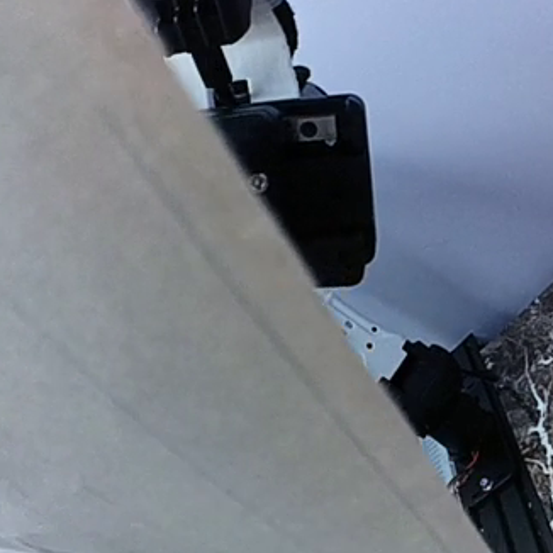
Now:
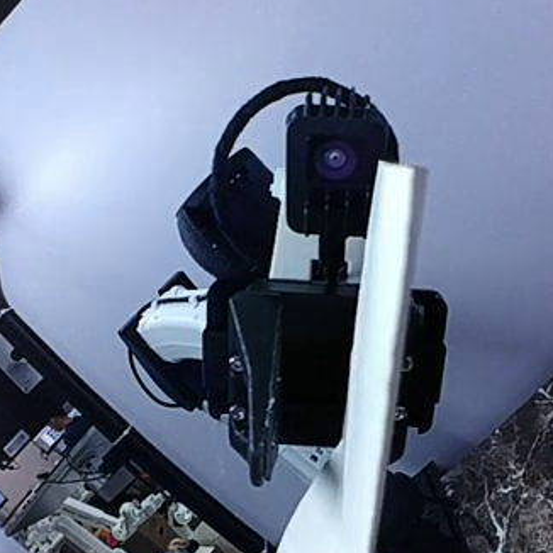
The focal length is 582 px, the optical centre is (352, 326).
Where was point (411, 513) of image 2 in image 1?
[446, 386]
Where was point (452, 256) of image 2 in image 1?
[481, 119]
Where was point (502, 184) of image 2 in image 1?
[531, 42]
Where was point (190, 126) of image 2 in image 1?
hidden
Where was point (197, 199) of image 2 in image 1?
moved
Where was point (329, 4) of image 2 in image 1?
out of view
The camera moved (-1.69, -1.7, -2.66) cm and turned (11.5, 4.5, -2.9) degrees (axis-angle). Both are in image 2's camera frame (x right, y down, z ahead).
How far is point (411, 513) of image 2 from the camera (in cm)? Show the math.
Match in image 1: (446, 386)
Lens distortion: too large to triangulate
Depth ≈ 61.4 cm
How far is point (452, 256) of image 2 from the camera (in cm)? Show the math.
Match in image 1: (481, 119)
Lens distortion: too large to triangulate
Depth ≈ 77.6 cm
